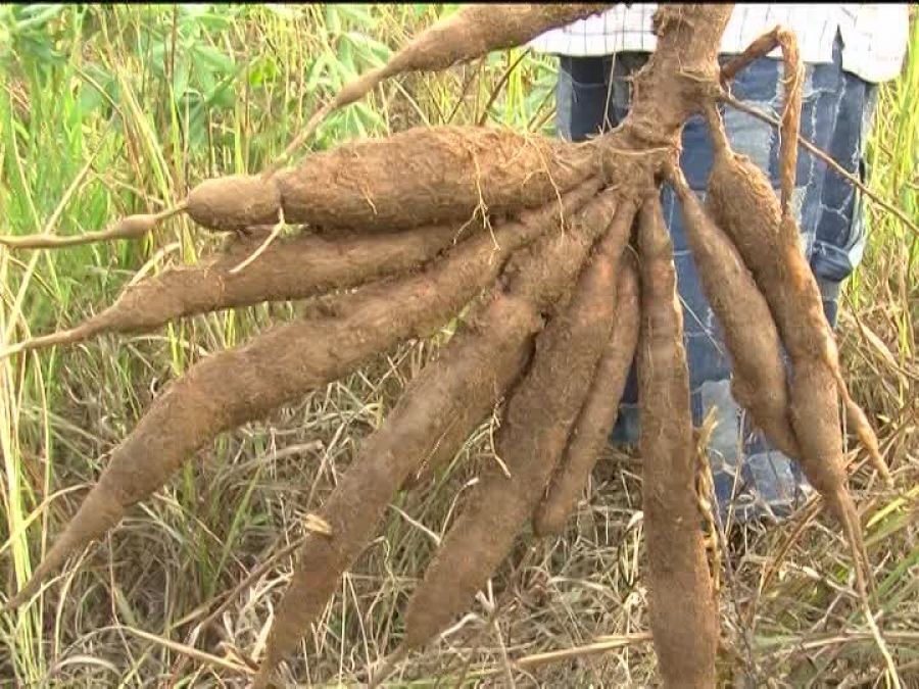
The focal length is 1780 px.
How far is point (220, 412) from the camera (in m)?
1.668
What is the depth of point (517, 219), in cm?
172.9
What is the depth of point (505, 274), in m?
1.732
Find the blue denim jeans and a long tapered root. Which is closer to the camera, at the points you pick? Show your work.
Blue denim jeans: pixel (814, 213), depth ≈ 228.3 cm
Long tapered root: pixel (793, 326), depth ≈ 171.2 cm
Compare the depths: 171.2 < 228.3
Answer: long tapered root
